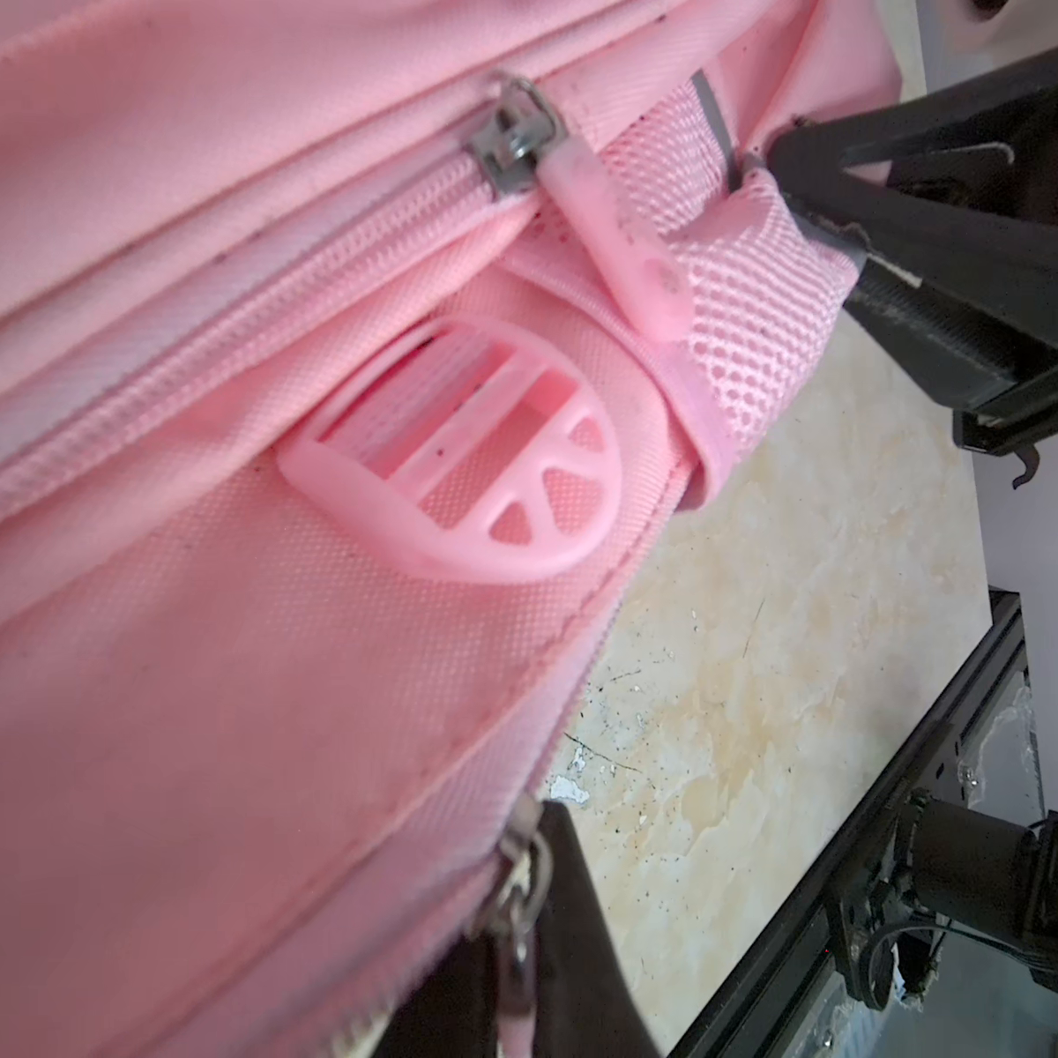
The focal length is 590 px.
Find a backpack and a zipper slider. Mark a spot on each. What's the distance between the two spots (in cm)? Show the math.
Backpack: at (219, 350), depth ≈ 7.0 cm
Zipper slider: at (525, 148), depth ≈ 8.6 cm
Difference in the image plane ≈ 4.8 cm
Depth difference = 8.6 - 7.0 = 1.6 cm
Straight-line distance = sqrt(difference in the image plane^2 + depth difference^2) = sqrt(4.8^2 + 1.6^2) = 5.1 cm
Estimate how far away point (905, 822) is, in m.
0.379
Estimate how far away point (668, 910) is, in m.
0.263
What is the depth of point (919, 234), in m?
0.129
